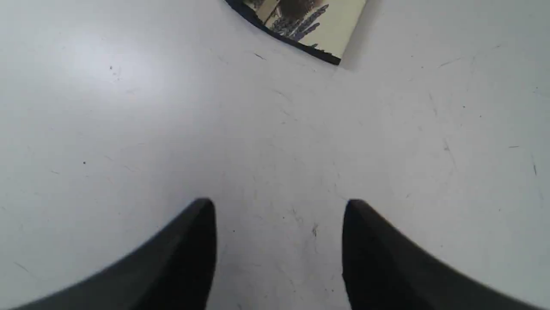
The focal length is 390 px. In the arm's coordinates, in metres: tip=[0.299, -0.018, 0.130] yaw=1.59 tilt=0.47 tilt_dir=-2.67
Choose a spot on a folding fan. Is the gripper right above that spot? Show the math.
Folding fan: at (335, 21)
Going straight down, the gripper lands at: (324, 195)
Gap right in the image ≈ 0.007 m
Gap up in the image ≈ 0.117 m
Image right, in the arm's axes = (cos(yaw), sin(yaw)) = (cos(1.59), sin(1.59)) = (-0.019, 1.000)
Image up, in the arm's axes = (-sin(yaw), cos(yaw)) = (-1.000, -0.019)
Move = gap right * image right + gap up * image up = 0.007 * (-0.019, 1.000) + 0.117 * (-1.000, -0.019) = (-0.117, 0.005) m
Goal = tip + move = (0.299, -0.018) + (-0.117, 0.005) = (0.182, -0.013) m
Length of the move = sqrt((-0.117)^2 + 0.005^2) = 0.117 m
Lined up (within 0.02 m)? 0.117 >= 0.02, so no
